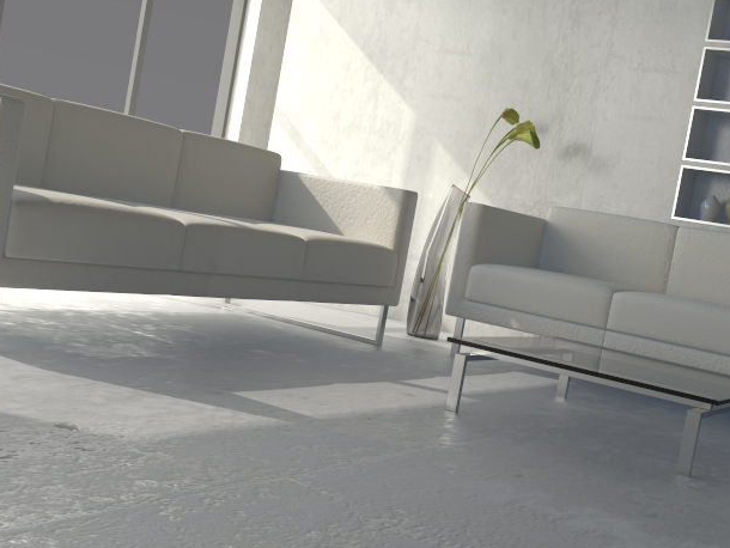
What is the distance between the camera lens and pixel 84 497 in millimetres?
1539

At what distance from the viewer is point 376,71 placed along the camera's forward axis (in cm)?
527

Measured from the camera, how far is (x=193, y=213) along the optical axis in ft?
10.9

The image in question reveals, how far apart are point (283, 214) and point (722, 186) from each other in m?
1.90

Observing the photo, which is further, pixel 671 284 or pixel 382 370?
pixel 671 284

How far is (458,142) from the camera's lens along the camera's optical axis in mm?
5001

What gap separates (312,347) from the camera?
11.8ft

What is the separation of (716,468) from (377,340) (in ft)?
5.35

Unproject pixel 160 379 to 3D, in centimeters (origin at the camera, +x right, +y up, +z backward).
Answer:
(-48, -25, -254)

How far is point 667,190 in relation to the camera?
4442mm

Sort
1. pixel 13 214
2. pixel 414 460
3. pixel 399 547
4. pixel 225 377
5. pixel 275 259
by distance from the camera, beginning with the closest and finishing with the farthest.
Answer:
pixel 399 547
pixel 414 460
pixel 13 214
pixel 225 377
pixel 275 259

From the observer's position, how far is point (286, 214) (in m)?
4.24

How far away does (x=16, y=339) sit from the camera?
109 inches

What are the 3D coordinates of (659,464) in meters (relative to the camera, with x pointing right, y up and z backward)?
(0.71, -0.46, -2.52)

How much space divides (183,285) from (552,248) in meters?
1.94

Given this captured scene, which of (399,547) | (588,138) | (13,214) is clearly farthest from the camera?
(588,138)

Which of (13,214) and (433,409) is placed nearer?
(13,214)

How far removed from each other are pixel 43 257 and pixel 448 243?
2.19 metres

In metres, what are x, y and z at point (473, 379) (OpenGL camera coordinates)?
(0.36, -0.35, -3.47)

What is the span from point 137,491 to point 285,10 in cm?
563

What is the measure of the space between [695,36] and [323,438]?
298 cm

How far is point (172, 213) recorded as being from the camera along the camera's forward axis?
3.12 meters

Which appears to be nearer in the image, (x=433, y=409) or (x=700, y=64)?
(x=433, y=409)
